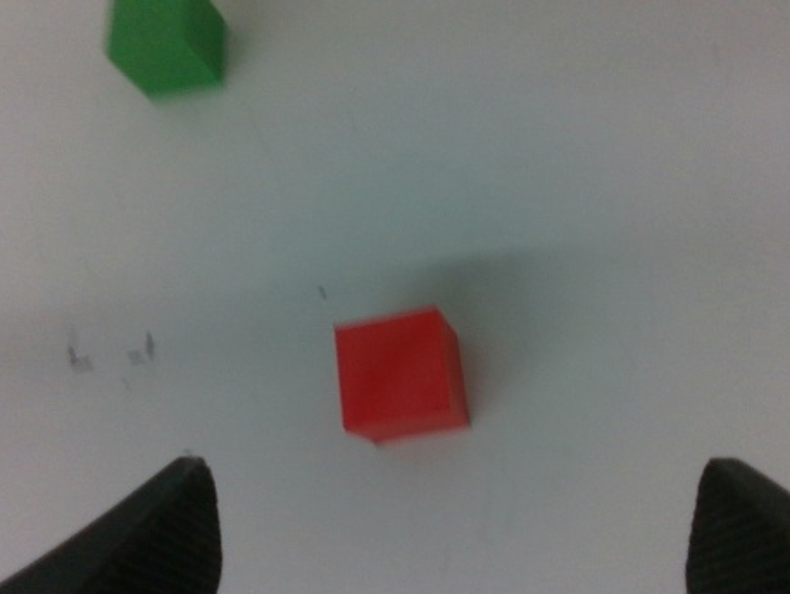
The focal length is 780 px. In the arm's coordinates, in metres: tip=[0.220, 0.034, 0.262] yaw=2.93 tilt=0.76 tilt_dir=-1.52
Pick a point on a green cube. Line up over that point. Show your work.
Green cube: at (166, 37)
Where the gripper would land: (559, 591)
Error right in the image ≈ -0.199 m
Error up in the image ≈ 0.298 m
Image right, in the arm's axes = (cos(yaw), sin(yaw)) = (cos(2.93), sin(2.93)) = (-0.978, 0.210)
Image up, in the arm's axes = (-sin(yaw), cos(yaw)) = (-0.210, -0.978)
Move = error right * image right + error up * image up = -0.199 * (-0.978, 0.210) + 0.298 * (-0.210, -0.978) = (0.132, -0.333) m
Target = tip + move = (0.220, 0.034) + (0.132, -0.333) = (0.352, -0.299) m
Length of the move = sqrt(0.132^2 + (-0.333)^2) = 0.358 m
Lined up already (within 0.02 m)? 0.358 >= 0.02, so no
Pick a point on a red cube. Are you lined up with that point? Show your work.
Red cube: at (401, 377)
Where the gripper would land: (559, 591)
Error right in the image ≈ -0.058 m
Error up in the image ≈ 0.086 m
Image right, in the arm's axes = (cos(yaw), sin(yaw)) = (cos(2.93), sin(2.93)) = (-0.978, 0.210)
Image up, in the arm's axes = (-sin(yaw), cos(yaw)) = (-0.210, -0.978)
Move = error right * image right + error up * image up = -0.058 * (-0.978, 0.210) + 0.086 * (-0.210, -0.978) = (0.039, -0.096) m
Target = tip + move = (0.220, 0.034) + (0.039, -0.096) = (0.259, -0.062) m
Length of the move = sqrt(0.039^2 + (-0.096)^2) = 0.104 m
Lined up (within 0.02 m)? 0.104 >= 0.02, so no
